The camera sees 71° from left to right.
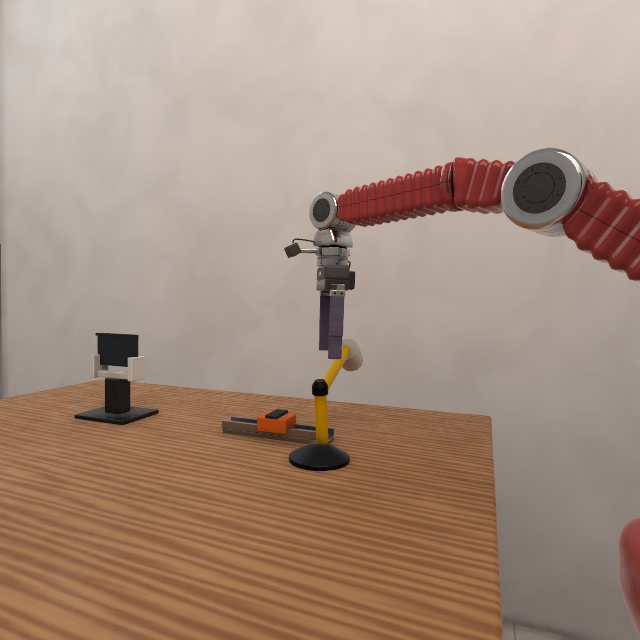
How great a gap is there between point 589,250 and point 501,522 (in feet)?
4.280

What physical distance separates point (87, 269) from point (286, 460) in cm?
176.7

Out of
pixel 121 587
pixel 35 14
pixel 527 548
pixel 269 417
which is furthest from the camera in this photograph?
pixel 35 14

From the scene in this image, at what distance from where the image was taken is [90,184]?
7.073ft

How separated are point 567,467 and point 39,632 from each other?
153.5 centimetres

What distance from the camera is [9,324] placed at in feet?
7.807

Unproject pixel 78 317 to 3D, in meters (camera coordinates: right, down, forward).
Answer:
(-1.189, -0.012, 2.210)

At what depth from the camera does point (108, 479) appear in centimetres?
76.3

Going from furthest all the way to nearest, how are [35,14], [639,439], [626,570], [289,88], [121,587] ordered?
[35,14], [289,88], [639,439], [626,570], [121,587]

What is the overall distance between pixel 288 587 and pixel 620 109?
1640 millimetres

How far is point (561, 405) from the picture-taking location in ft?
4.877

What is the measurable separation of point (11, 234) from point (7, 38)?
1006mm

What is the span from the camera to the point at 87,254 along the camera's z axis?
7.141 ft

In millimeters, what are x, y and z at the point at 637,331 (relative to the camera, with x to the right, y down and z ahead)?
(995, 36, 1406)

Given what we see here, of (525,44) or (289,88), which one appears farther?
(289,88)

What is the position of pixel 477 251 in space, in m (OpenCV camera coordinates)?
(0.548, -0.238, 1.561)

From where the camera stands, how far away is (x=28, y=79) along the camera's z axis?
7.463 feet

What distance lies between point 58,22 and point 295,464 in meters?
2.516

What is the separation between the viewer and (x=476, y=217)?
5.115ft

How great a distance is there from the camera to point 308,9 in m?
1.747

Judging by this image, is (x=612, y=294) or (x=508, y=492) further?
(x=508, y=492)

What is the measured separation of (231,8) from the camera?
186.3 cm

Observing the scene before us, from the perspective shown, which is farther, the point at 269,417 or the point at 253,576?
the point at 269,417
